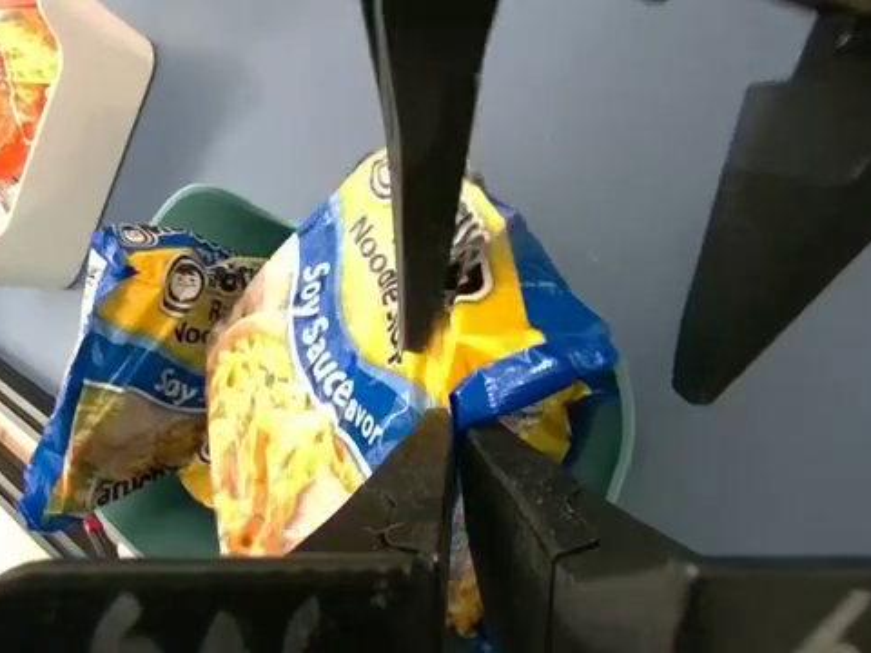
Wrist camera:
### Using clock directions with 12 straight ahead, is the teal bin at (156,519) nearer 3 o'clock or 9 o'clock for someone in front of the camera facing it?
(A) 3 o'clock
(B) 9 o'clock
A

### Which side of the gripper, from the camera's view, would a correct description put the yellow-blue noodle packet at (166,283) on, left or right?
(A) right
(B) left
B

